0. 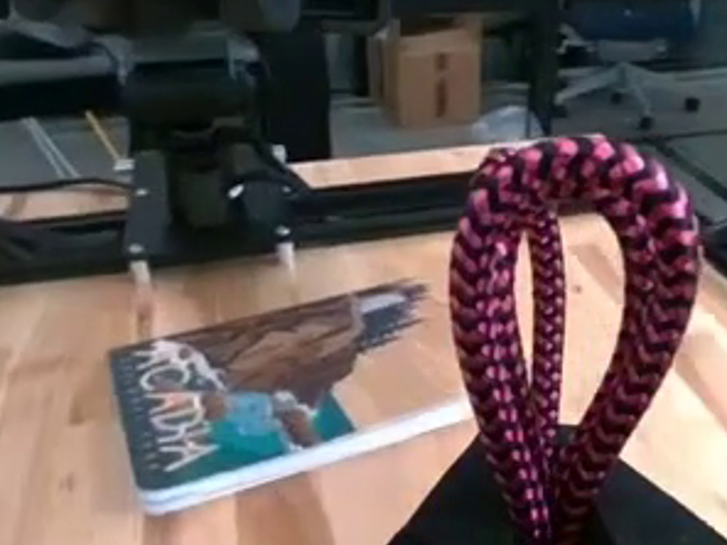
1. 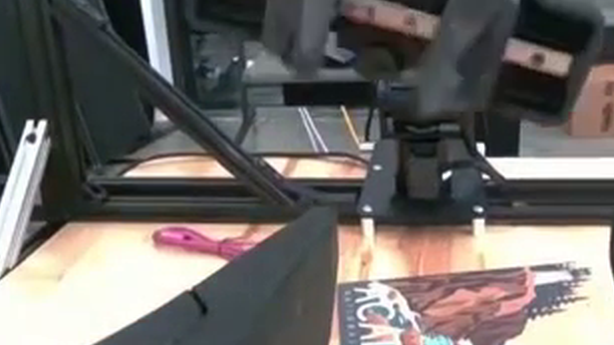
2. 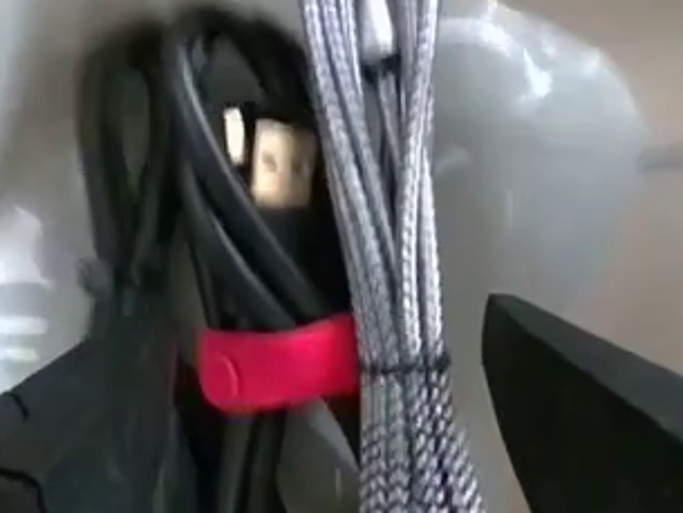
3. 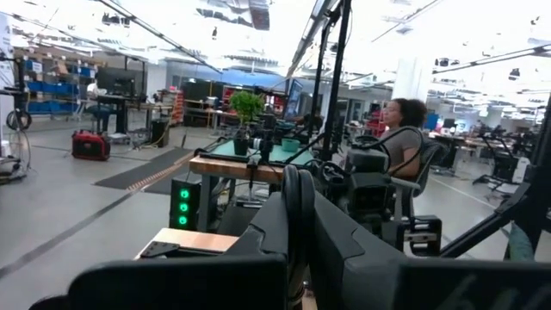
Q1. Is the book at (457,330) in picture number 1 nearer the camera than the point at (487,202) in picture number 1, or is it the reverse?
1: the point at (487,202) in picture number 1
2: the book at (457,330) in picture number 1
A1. 2: the book at (457,330) in picture number 1

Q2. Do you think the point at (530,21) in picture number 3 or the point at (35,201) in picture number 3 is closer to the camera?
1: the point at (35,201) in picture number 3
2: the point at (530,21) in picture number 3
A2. 1: the point at (35,201) in picture number 3

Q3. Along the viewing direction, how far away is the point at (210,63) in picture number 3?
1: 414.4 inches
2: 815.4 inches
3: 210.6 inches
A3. 3: 210.6 inches

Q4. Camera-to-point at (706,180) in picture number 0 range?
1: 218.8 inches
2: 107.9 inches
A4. 2: 107.9 inches

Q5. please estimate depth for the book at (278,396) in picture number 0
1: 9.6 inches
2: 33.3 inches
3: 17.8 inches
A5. 3: 17.8 inches

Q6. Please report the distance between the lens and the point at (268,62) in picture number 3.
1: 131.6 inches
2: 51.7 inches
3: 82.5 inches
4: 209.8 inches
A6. 4: 209.8 inches

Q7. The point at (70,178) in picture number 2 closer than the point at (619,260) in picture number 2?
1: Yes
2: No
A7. 1: Yes

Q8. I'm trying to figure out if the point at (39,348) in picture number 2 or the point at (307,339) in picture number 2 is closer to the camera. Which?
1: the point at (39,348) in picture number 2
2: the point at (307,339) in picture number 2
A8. 2: the point at (307,339) in picture number 2

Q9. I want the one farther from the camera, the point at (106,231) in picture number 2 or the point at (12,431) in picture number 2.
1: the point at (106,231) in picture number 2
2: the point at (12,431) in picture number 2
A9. 1: the point at (106,231) in picture number 2

